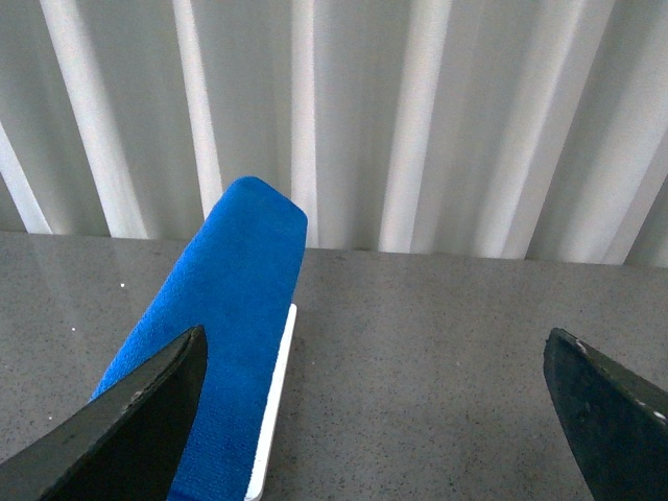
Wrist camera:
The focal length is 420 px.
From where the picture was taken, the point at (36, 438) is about 377 millimeters away.
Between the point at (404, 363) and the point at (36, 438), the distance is 368 millimeters.
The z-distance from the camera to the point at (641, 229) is 677 millimeters.
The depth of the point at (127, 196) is 637 millimeters.
